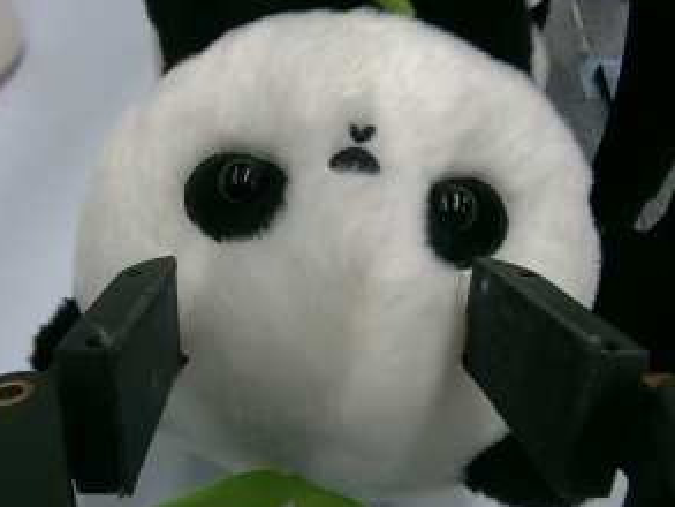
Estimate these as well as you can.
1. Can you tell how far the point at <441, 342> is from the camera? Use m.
0.097m.
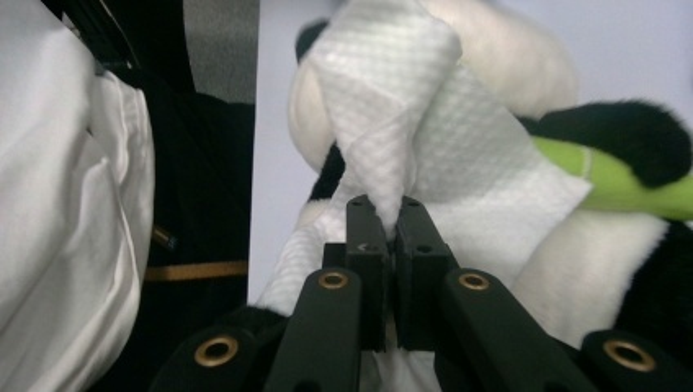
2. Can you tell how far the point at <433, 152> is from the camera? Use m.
0.119m.
